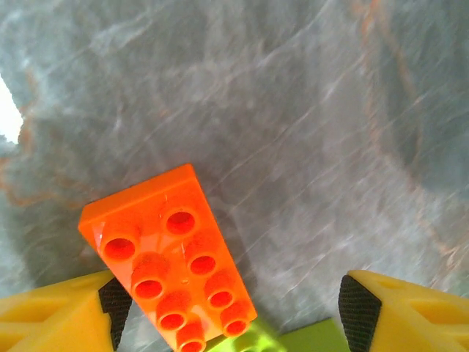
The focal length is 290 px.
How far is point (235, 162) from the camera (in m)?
0.084
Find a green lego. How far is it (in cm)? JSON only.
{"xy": [321, 336], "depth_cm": 12.6}
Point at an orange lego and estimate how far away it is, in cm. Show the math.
Position in the image: (154, 231)
Opposite edges: (124, 287), (224, 243)
Span in the image = √((224 - 124)² + (287 - 243)²) = 109 px
True span ≈ 3.0 cm
Distance from the camera = focal length × true span / span in the image = 290 × 3.0 / 109 = 8.0 cm
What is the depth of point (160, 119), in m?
0.073
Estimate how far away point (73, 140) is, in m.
0.069
